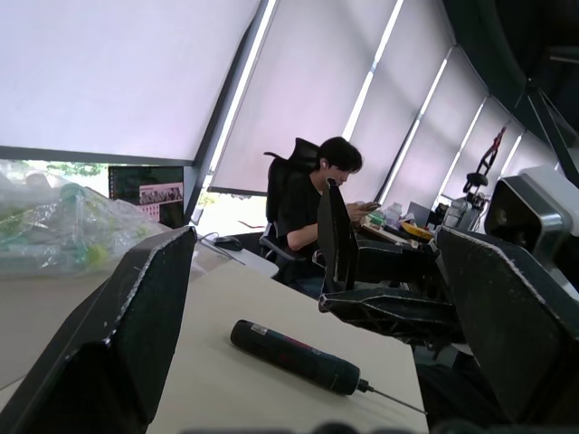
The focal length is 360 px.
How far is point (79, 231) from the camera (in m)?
0.501
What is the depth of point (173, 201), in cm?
115.2
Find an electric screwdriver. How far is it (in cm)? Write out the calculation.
Pixel: (295, 358)
Edge pixels: (322, 386), (335, 356)
Size in pixels = sqrt((335 - 322)^2 + (386 - 356)^2) = 33 px
Physical size: about 4.0 cm
Depth = focal length * physical size / size in pixels = 360 * 4.0 / 33 = 43.6 cm
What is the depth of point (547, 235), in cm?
16.2
